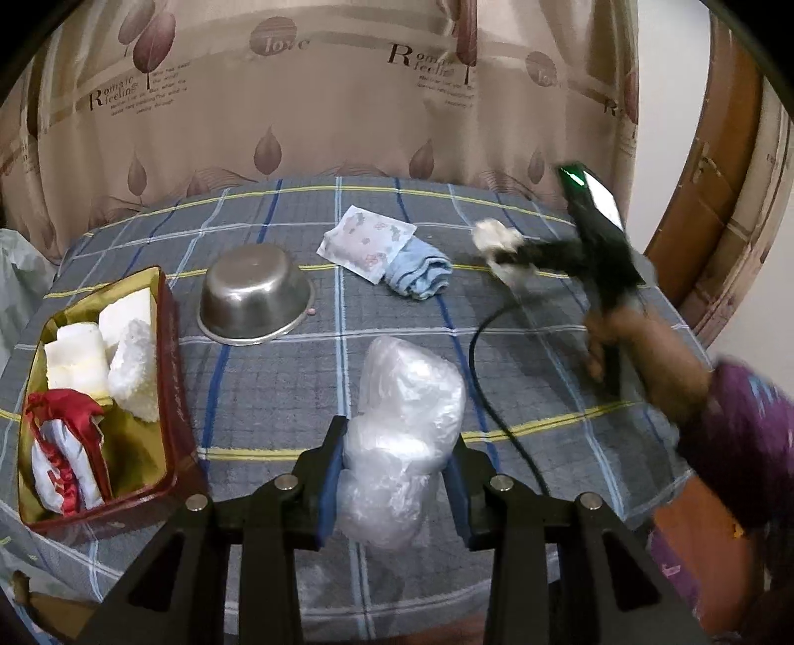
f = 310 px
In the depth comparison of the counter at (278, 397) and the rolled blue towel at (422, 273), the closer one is the counter.
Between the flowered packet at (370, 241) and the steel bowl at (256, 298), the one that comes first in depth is the steel bowl.
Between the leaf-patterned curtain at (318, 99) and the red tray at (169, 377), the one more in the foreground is the red tray.
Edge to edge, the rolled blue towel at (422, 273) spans 2.3 inches.
